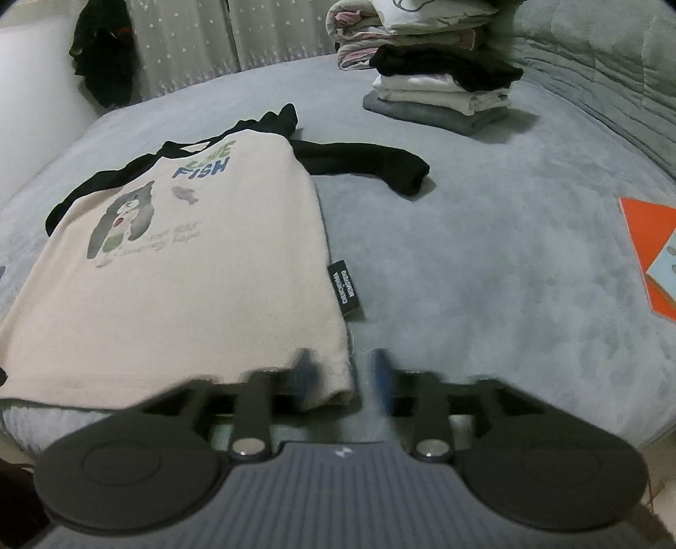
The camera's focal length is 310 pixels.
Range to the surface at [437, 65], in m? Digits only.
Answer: 0.316
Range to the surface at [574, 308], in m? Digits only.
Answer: 0.155
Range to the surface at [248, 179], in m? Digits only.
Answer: 0.284
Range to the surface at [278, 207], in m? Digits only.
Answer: 0.245
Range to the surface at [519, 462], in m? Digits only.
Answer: 0.048
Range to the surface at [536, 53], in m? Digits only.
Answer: 0.508
